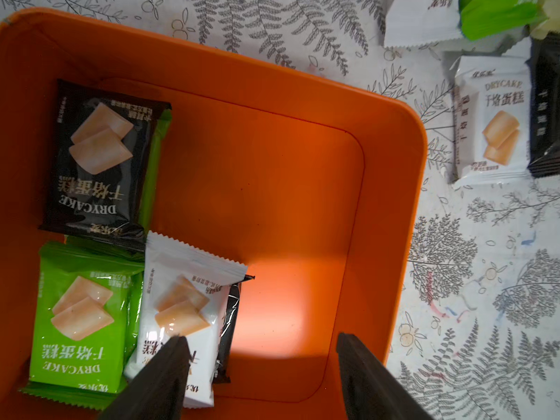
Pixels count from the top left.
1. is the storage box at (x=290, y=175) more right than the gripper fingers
Yes.
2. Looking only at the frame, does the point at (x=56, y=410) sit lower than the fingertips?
Yes.
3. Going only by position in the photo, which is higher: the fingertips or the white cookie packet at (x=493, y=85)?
In the photo, the white cookie packet at (x=493, y=85) appears higher than the fingertips.
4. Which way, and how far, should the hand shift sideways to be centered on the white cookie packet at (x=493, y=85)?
Approximately 15.3 cm right.
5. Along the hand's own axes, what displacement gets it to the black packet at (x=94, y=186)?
Roughly 8.3 cm left, 4.5 cm up and 5.0 cm forward.
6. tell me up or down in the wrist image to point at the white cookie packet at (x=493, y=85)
Camera frame says up.
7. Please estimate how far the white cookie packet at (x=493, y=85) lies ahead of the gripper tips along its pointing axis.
Around 10.9 cm to go.
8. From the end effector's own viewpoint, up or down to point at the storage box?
Move up in the image.
